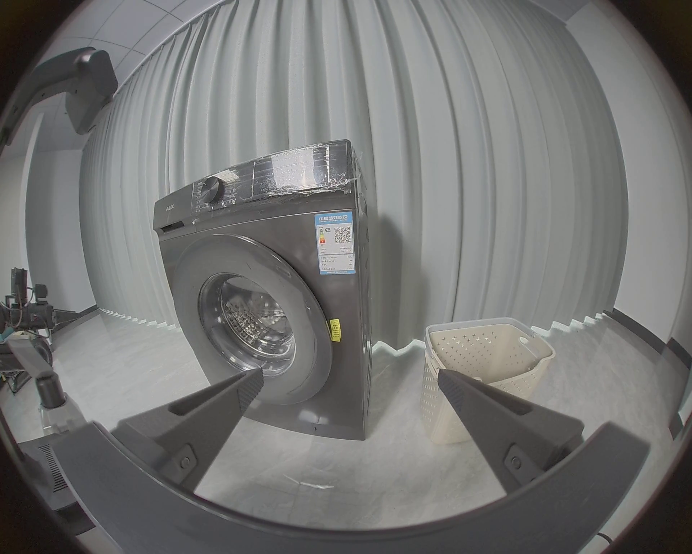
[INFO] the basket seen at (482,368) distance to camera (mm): 603
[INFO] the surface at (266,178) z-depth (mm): 305
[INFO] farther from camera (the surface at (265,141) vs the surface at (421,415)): surface at (265,141)
